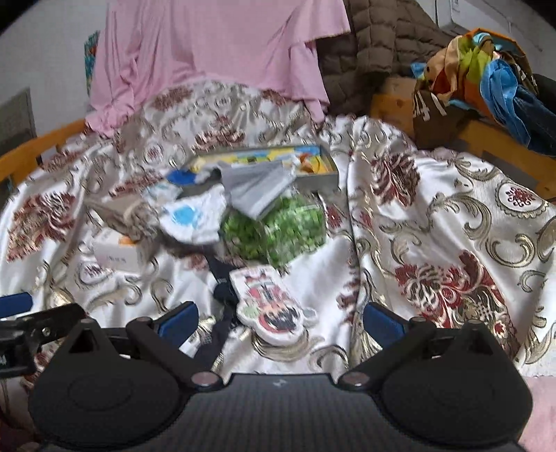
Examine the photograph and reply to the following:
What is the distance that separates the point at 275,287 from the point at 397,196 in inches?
11.81

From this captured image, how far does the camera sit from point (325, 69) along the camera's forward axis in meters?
0.822

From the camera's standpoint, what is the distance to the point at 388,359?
64mm

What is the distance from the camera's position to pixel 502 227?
0.796 feet

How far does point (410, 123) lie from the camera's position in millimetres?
595

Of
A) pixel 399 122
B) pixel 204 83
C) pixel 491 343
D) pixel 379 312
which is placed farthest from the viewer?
pixel 204 83

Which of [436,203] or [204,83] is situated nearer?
[436,203]

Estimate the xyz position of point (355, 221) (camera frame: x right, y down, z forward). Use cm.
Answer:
(10.2, -2.8, 34.5)

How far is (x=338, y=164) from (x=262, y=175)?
0.271 metres

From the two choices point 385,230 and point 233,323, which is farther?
point 385,230

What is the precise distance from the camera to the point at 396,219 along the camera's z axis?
1.329ft

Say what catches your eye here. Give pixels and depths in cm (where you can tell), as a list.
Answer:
- grey cloth [257,188]: 32.6 cm
- shallow box [314,177]: 46.6 cm
- wooden bed rail [504,146]

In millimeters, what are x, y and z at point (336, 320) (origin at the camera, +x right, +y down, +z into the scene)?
(58, 82, 258)

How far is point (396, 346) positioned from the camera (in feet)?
0.230

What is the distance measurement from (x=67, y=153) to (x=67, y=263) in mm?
464

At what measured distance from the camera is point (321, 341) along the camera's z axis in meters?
0.239

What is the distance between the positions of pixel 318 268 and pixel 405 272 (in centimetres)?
11.5

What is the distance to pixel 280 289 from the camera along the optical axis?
27.4 cm
